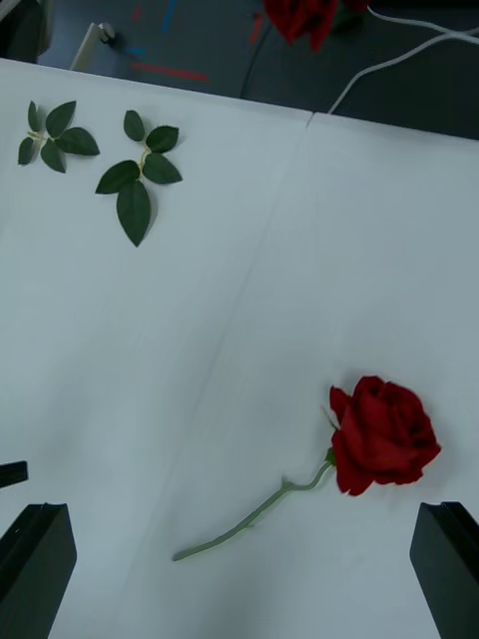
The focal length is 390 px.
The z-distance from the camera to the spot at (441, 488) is 0.319 m.
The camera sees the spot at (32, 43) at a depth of 1.068 m.
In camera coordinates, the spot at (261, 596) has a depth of 0.383 m.
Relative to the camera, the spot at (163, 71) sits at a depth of 1.425 m.
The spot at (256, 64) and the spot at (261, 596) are 1.406 m apart.
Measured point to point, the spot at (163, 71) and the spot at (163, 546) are 1.542 m apart.
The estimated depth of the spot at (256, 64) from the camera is 1.256 m.
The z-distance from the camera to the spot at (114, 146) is 0.499 m.
